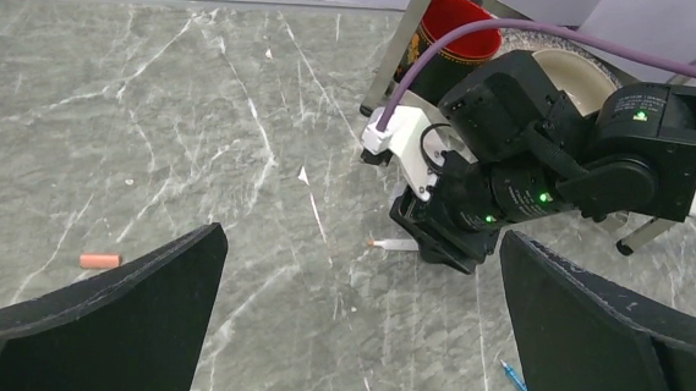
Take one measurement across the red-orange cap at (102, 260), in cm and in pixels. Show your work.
Actual size ≈ 3.4 cm
Endpoints: (80, 260), (121, 260)
Size in pixels = 121 - 80 = 41 px
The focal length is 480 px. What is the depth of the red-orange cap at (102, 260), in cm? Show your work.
Depth = focal length * actual size / size in pixels = 480 * 3.4 / 41 = 39.8 cm
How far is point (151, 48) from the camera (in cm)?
57.8
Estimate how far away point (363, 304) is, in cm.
48.0
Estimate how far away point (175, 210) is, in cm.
47.4
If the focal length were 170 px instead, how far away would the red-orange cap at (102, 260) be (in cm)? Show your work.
Depth = focal length * actual size / size in pixels = 170 * 3.4 / 41 = 14.1 cm
